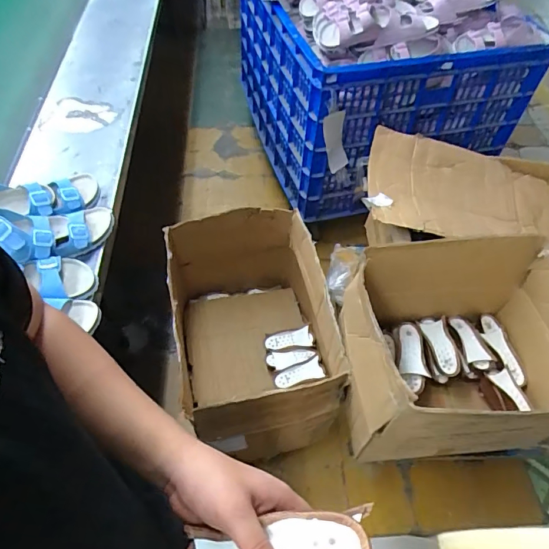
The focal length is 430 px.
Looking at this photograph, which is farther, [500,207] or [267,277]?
[267,277]

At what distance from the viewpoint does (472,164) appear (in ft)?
4.736

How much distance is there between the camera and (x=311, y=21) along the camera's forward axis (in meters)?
1.478

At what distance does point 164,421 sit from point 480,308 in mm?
1125

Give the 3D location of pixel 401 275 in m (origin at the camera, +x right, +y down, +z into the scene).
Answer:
(0.337, 0.002, 1.143)

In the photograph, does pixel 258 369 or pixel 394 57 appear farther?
pixel 258 369

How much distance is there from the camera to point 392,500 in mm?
1389

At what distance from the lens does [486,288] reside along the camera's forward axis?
1.190 meters

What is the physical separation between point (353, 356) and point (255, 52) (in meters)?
1.550

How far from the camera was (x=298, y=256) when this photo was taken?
1448 mm

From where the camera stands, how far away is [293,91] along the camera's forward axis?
63.59 inches

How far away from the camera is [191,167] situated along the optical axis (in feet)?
7.780

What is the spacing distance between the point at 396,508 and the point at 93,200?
1.279 metres

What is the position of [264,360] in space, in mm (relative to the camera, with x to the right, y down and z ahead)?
(-37, 308, 1539)

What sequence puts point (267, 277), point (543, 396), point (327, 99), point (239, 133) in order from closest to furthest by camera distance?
point (543, 396), point (327, 99), point (267, 277), point (239, 133)

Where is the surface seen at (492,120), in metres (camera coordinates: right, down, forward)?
(0.862, -0.610, 1.706)

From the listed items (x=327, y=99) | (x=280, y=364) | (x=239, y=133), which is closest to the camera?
(x=327, y=99)

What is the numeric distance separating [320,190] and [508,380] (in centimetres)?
95.9

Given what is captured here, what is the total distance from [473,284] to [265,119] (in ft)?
4.184

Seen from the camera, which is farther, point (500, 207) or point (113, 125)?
point (500, 207)

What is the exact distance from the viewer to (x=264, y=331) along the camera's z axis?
63.18 inches

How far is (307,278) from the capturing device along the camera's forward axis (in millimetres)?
1413
